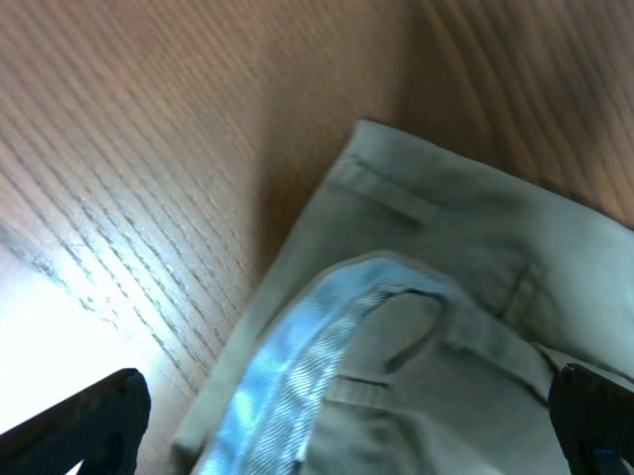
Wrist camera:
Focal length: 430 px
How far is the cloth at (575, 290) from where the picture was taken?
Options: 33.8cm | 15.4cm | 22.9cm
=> 22.9cm
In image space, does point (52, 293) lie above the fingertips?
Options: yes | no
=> yes
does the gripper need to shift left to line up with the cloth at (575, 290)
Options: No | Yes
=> No
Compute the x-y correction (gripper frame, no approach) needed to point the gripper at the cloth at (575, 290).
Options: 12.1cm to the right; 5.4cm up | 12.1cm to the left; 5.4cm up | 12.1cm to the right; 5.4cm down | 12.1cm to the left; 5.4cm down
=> 12.1cm to the right; 5.4cm down
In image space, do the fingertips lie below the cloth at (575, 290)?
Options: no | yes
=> yes
